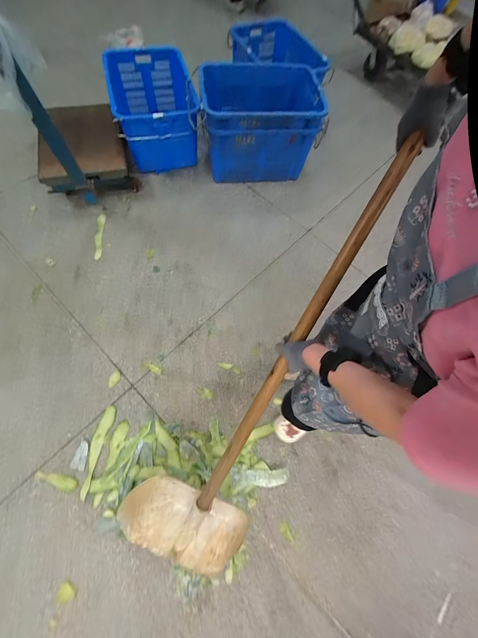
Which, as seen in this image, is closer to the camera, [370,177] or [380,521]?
[380,521]

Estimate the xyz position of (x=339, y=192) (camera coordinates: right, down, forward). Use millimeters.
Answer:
(710, -888, 1798)

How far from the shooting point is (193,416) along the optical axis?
3.875ft

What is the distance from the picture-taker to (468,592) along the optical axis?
969mm

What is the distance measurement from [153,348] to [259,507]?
836 millimetres

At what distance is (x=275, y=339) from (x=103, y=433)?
2.900 ft

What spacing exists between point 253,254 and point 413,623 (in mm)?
1712

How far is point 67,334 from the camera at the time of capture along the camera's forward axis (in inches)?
49.35

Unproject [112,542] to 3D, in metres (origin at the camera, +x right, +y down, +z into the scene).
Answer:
(-0.481, 0.846, 0.969)

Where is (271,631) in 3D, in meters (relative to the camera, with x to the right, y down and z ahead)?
(0.115, 1.110, 0.906)

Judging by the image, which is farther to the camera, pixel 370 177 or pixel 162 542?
pixel 370 177

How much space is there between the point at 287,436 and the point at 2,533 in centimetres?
115.1

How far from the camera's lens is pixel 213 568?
0.701m

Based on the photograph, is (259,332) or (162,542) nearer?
(162,542)

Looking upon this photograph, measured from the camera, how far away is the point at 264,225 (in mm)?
1646

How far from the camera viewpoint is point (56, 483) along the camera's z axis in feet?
3.350

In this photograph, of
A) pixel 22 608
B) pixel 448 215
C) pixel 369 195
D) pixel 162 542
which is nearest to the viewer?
pixel 448 215

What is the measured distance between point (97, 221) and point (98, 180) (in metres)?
0.236

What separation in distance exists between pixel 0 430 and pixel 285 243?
5.608ft

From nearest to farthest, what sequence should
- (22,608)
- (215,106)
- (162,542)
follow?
(162,542), (22,608), (215,106)

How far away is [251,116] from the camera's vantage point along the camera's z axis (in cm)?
140.2

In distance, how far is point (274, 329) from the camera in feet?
4.365

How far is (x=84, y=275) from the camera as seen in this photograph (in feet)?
4.606
